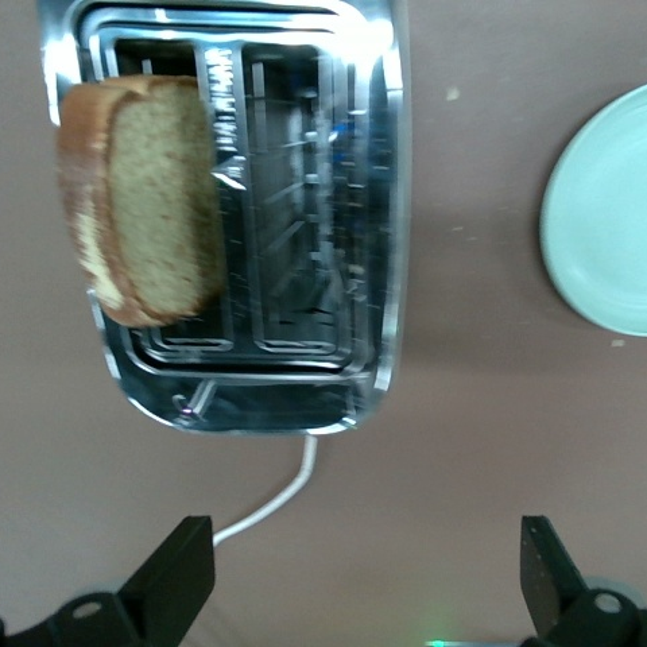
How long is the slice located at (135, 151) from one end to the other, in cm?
10.0 centimeters.
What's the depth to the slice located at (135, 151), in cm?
20.4 centimeters.
